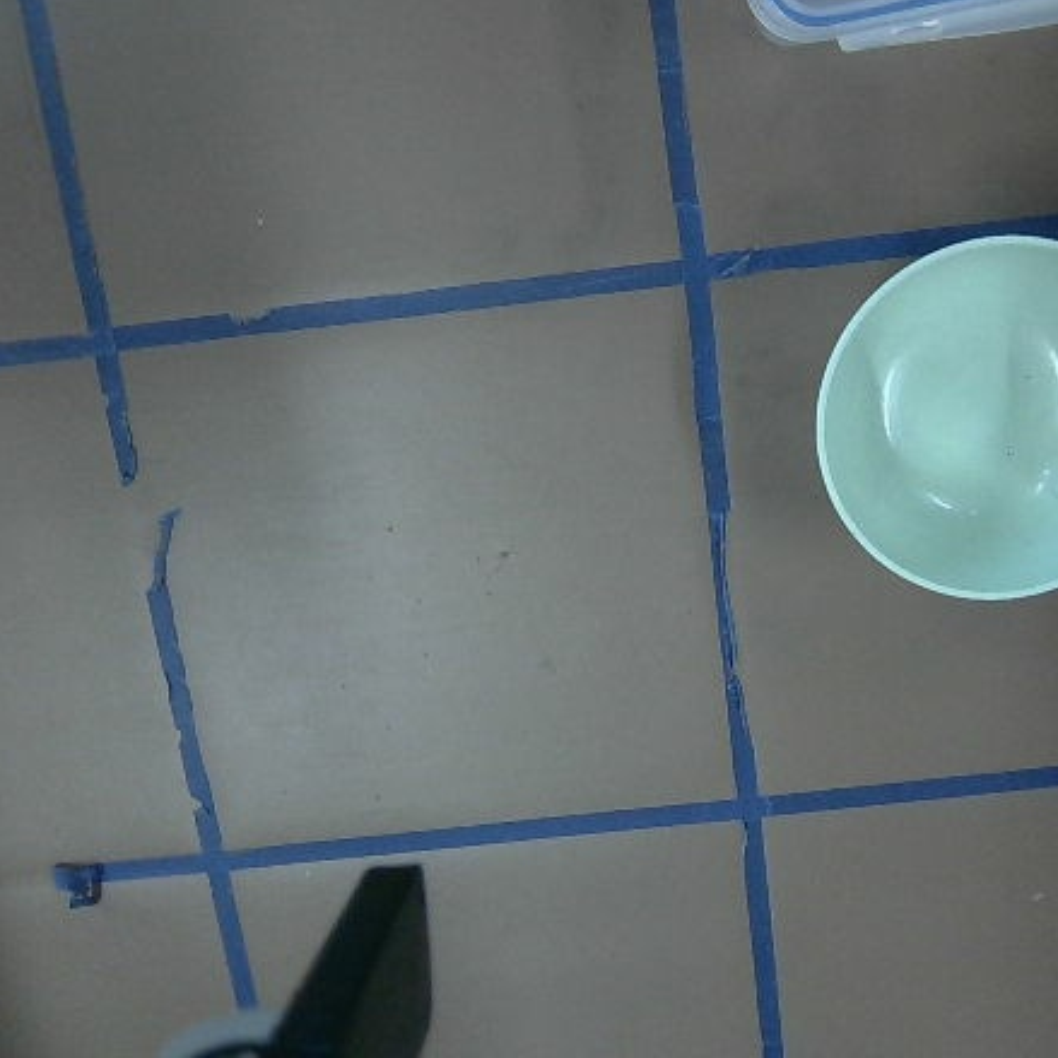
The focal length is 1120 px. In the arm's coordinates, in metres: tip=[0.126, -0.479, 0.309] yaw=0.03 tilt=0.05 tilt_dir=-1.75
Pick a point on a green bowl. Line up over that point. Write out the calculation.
Green bowl: pixel (1001, 406)
Going straight down, the gripper lands at: (715, 496)
Error right in the image ≈ 0.117 m
Error up in the image ≈ 0.037 m
Image right, in the arm's axes = (cos(yaw), sin(yaw)) = (cos(0.03), sin(0.03)) = (1.000, 0.030)
Image up, in the arm's axes = (-sin(yaw), cos(yaw)) = (-0.030, 1.000)
Move = error right × image right + error up × image up = 0.117 × (1.000, 0.030) + 0.037 × (-0.030, 1.000) = (0.116, 0.041) m
Goal = tip + move = (0.126, -0.479) + (0.116, 0.041) = (0.242, -0.438) m
Length of the move = √(0.116² + 0.041²) = 0.123 m
Lined up already (within 0.02 m)? 0.123 ≥ 0.02, so no
